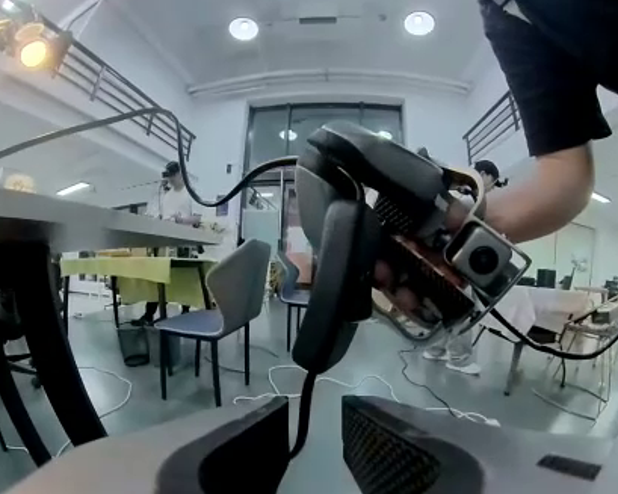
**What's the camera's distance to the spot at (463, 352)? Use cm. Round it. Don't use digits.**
one hundred fifty-one centimetres

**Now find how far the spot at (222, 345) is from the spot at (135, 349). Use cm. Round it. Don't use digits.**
seventy centimetres

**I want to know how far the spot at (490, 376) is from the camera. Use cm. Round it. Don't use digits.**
one hundred nineteen centimetres

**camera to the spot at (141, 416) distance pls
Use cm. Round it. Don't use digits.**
seventy-three centimetres

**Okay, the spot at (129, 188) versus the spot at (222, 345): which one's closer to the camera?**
the spot at (222, 345)

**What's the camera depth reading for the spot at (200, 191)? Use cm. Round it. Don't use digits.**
four hundred eighty-three centimetres

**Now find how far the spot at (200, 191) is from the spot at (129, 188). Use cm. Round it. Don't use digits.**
one hundred eighty-two centimetres

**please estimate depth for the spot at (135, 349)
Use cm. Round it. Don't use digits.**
one hundred twenty-two centimetres

